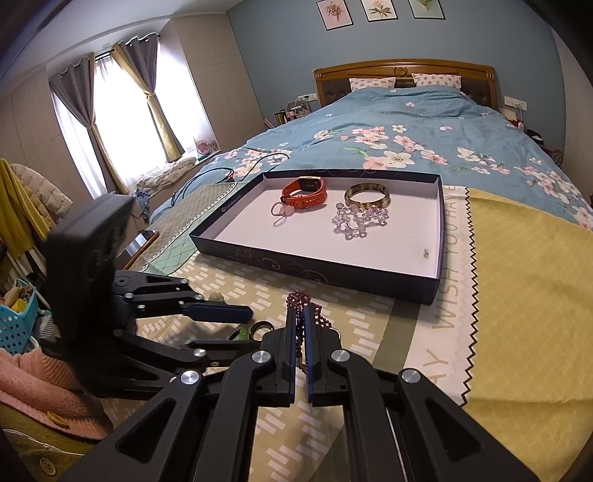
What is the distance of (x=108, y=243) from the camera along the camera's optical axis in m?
0.104

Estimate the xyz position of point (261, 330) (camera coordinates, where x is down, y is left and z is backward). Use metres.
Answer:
(0.064, 0.031, -0.187)

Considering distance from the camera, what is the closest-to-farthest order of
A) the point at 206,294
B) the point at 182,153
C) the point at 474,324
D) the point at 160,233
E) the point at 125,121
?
the point at 474,324
the point at 206,294
the point at 160,233
the point at 125,121
the point at 182,153

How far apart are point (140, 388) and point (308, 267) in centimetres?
16.2

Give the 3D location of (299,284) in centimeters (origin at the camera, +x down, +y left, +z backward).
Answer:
(2.6, -0.1, -21.7)

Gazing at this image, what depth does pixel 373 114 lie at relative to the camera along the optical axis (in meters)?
0.929

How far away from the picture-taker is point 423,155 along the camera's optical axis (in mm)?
529

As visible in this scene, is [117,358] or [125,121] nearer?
[117,358]

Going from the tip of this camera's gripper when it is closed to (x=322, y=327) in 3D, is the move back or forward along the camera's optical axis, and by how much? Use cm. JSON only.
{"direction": "back", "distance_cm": 3.0}

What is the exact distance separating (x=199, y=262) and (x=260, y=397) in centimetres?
25.6

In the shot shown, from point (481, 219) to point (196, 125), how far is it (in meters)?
2.818

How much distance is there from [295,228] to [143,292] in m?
0.191

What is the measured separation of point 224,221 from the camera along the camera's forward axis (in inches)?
13.23

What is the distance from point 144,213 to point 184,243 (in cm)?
191.6

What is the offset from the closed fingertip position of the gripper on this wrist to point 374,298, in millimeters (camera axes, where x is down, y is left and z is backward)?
(-1, -64, -52)

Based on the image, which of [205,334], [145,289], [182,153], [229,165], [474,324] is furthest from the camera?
[182,153]

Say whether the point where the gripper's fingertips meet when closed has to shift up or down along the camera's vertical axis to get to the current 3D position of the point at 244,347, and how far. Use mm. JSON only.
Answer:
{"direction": "down", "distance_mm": 29}

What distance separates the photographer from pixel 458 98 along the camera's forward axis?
1.046 m

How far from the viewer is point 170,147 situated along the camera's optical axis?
2.046 metres

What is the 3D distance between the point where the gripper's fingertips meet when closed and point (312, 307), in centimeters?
1.7

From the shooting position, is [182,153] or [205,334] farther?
[182,153]

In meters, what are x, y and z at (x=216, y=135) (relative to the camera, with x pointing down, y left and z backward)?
(-1.359, 0.910, -2.172)

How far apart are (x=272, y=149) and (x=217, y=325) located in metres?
1.001

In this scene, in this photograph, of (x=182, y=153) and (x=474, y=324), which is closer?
(x=474, y=324)

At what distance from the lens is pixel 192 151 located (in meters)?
2.315

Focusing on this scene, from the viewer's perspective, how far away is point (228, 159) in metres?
1.026

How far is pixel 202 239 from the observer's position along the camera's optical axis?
0.272 meters
